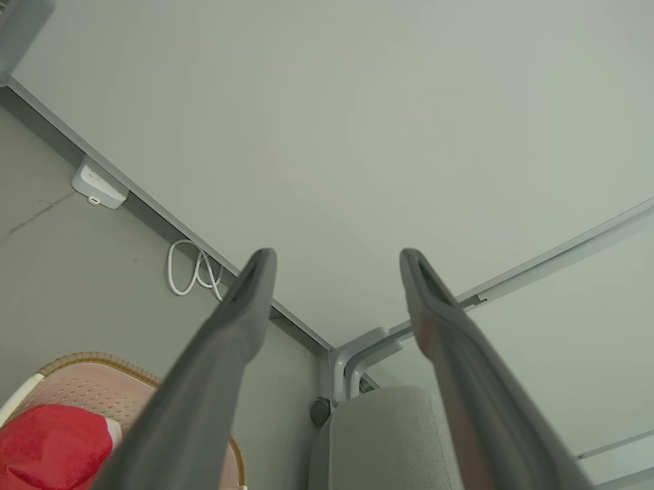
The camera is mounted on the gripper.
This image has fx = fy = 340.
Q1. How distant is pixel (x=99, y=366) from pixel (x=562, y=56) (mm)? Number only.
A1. 810

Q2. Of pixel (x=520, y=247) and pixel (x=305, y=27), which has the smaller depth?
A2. pixel (x=305, y=27)

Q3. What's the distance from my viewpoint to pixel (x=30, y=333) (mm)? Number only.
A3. 482

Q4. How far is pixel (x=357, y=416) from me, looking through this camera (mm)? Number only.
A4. 689

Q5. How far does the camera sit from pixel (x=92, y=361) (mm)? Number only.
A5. 389

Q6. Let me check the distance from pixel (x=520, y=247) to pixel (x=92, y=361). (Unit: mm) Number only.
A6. 807

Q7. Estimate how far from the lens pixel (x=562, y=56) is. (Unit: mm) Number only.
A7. 515

